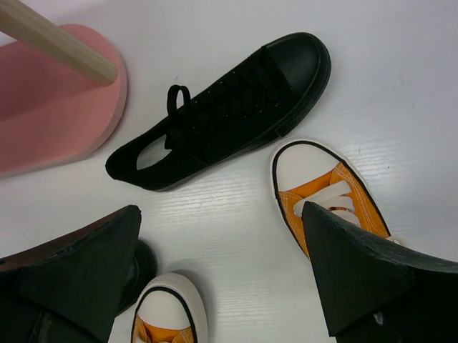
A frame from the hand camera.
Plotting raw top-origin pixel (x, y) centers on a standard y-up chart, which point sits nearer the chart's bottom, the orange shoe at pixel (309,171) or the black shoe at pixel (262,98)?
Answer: The black shoe
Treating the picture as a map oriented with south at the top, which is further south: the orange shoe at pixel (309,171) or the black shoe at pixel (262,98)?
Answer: The black shoe
